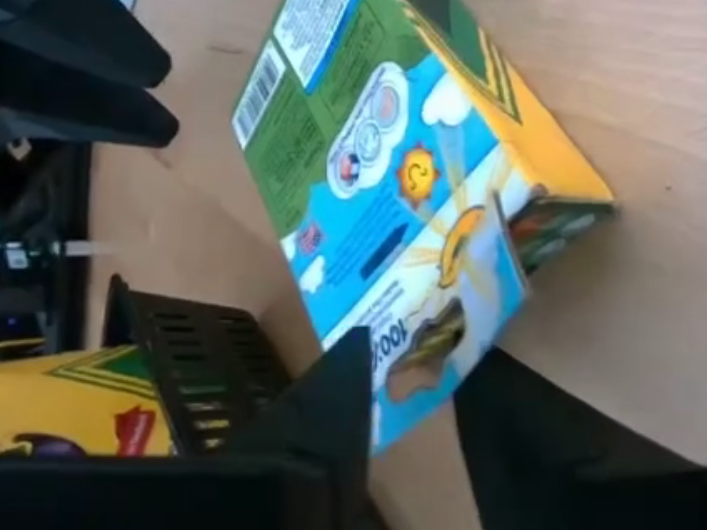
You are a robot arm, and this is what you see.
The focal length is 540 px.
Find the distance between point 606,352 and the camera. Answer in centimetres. 10.0
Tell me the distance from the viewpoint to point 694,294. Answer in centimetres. 8.9
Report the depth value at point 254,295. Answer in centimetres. 20.1
